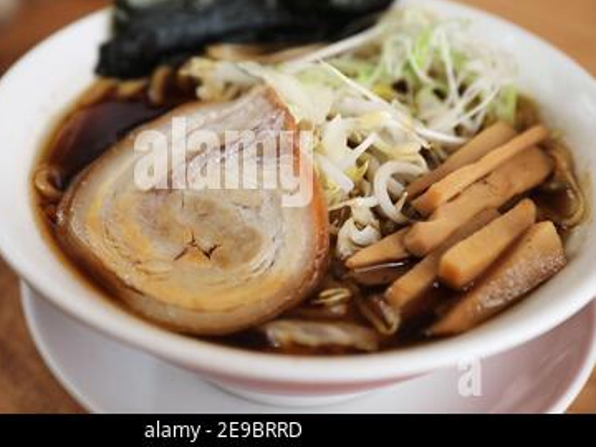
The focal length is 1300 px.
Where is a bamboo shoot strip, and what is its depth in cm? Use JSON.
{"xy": [479, 199], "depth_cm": 41.1}
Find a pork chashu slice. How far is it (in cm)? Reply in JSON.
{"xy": [201, 227], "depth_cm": 40.1}
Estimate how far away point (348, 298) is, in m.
0.398
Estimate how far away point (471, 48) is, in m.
0.480
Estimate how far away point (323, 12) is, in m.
0.520
